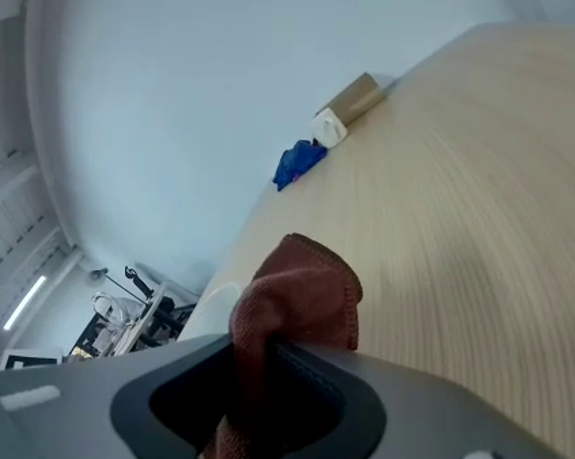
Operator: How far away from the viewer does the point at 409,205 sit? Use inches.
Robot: 8.4 inches
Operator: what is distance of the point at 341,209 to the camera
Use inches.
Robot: 12.5 inches
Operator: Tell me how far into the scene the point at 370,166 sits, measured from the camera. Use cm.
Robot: 34.0 centimetres
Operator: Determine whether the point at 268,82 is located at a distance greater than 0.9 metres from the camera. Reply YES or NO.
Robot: NO
